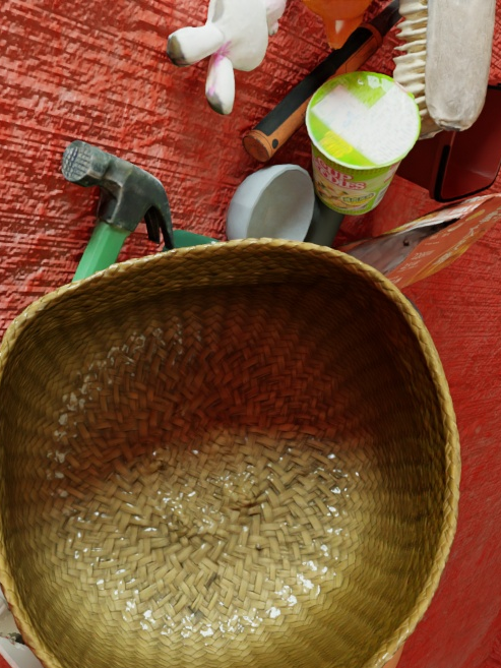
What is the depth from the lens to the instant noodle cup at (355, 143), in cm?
84.6
